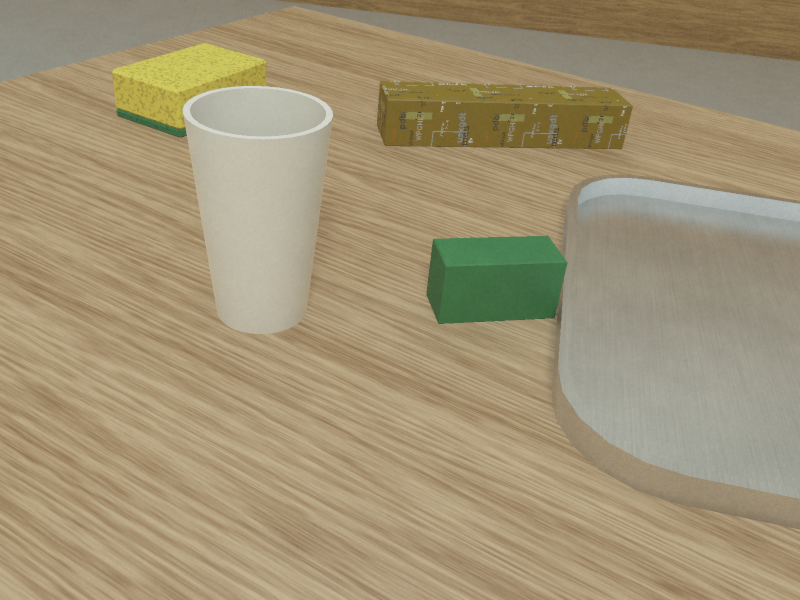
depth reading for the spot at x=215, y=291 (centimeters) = 39.2
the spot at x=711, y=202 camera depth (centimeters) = 55.6
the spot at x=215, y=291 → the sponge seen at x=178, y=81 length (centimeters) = 25.9
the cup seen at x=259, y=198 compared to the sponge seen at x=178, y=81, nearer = cup
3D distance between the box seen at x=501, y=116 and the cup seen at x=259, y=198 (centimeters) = 31.6
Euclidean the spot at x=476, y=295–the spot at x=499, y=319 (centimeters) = 2.2
